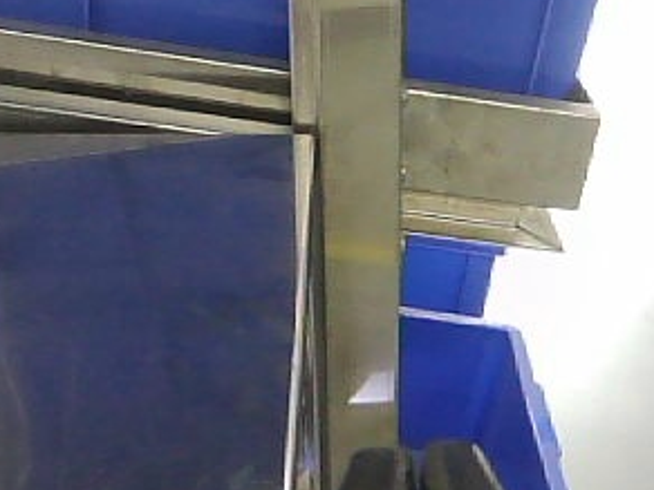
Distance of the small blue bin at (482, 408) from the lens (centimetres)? 128.2 cm
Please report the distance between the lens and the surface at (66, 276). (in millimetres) 499 mm
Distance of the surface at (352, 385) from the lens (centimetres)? 73.4 cm
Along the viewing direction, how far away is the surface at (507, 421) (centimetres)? 118.4 cm
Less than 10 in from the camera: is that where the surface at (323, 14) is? no
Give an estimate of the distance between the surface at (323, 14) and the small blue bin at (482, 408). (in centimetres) 75.2 cm
